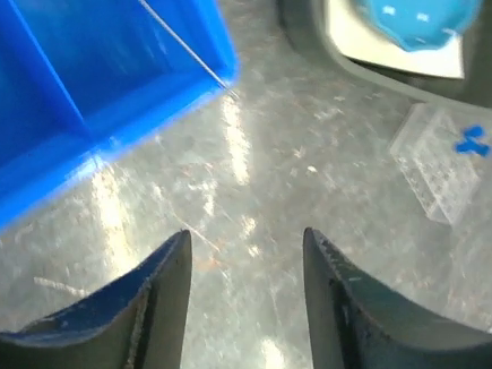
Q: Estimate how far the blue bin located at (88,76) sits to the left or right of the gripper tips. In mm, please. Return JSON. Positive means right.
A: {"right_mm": -104}
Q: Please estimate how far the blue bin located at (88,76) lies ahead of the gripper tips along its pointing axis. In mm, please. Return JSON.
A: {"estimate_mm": 157}
